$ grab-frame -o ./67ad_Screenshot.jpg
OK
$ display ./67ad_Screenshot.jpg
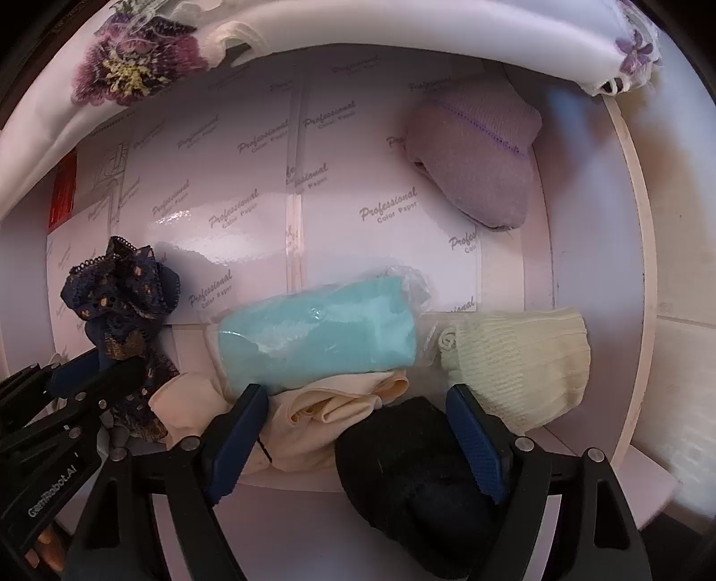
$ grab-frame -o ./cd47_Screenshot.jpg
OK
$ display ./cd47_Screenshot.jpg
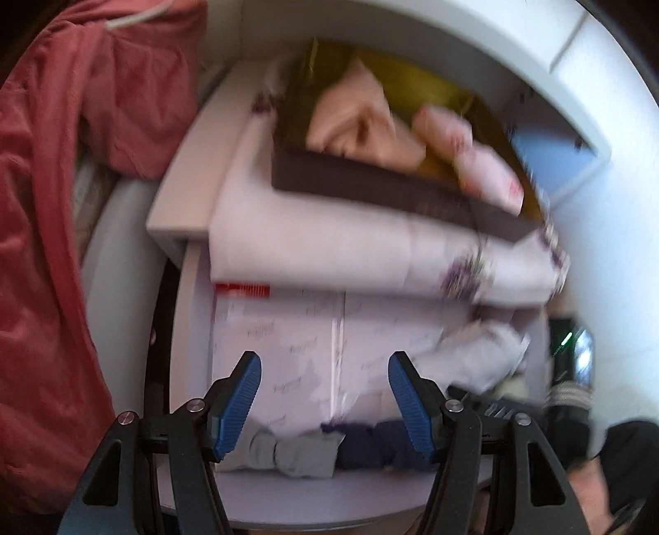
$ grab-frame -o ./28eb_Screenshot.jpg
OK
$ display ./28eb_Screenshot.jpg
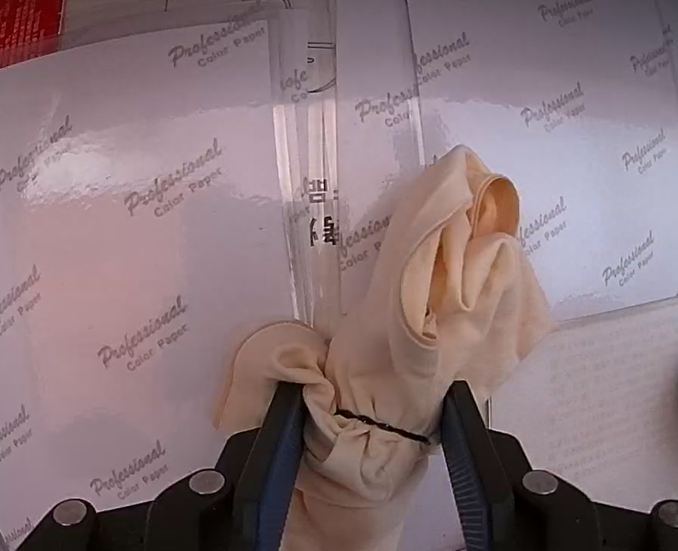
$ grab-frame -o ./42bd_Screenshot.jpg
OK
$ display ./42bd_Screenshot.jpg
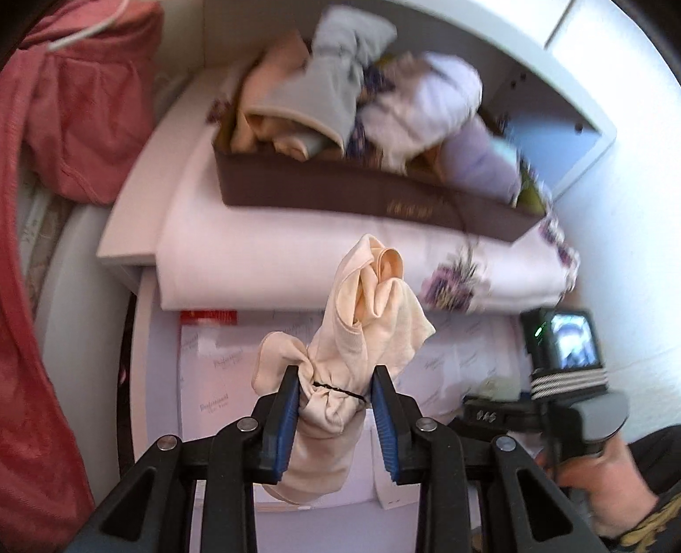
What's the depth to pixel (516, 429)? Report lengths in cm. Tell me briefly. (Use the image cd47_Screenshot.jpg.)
It's roughly 5.7 centimetres from the lens.
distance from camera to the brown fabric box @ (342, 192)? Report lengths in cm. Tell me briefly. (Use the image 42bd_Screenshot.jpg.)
That's 22.8 centimetres.
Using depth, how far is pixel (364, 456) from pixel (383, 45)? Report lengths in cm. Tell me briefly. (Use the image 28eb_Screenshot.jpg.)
Roughly 12.3 centimetres.
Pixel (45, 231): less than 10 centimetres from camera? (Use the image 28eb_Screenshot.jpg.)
No.
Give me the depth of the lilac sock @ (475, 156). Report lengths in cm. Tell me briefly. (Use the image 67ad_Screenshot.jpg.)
28.2 centimetres, roughly.
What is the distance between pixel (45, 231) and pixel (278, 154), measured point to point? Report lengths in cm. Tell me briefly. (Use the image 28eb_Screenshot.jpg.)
They're about 7.7 centimetres apart.
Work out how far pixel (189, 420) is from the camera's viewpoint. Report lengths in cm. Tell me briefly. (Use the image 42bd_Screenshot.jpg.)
It's 26.9 centimetres away.
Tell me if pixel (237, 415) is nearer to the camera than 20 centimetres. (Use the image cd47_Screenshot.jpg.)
Yes.
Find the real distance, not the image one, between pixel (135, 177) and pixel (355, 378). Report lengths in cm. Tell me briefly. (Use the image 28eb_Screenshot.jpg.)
Just about 9.5 centimetres.
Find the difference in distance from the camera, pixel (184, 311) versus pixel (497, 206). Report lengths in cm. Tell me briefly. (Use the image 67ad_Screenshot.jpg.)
Pixel (184, 311) is 5.8 centimetres farther back.
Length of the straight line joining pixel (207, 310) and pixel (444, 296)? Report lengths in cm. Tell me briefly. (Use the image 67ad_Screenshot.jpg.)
Estimated: 27.6 centimetres.
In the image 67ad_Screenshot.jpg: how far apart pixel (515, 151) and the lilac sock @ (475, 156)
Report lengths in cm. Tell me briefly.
roughly 4.8 centimetres
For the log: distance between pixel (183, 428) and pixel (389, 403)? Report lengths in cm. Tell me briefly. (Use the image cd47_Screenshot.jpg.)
Around 38.6 centimetres.
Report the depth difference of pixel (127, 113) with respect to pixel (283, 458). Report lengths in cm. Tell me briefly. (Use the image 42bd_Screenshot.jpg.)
15.4 centimetres farther.
